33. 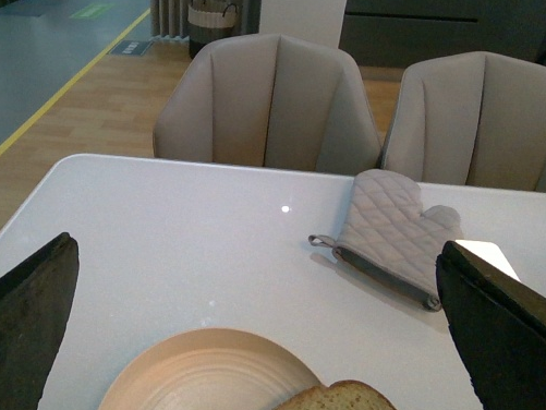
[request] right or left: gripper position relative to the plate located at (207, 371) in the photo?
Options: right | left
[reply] right
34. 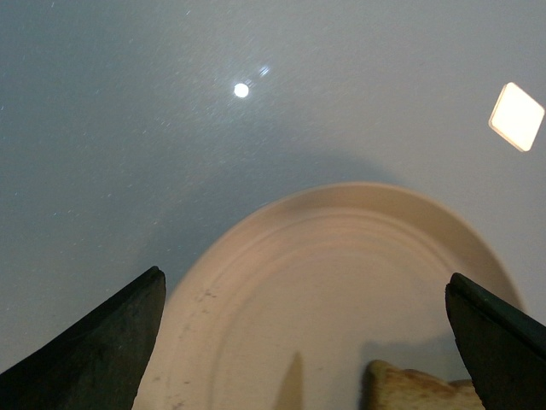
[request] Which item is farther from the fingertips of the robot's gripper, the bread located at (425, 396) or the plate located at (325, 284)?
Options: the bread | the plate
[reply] the bread
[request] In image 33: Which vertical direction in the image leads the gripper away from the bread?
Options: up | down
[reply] up
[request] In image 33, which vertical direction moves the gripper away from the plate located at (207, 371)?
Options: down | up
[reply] up
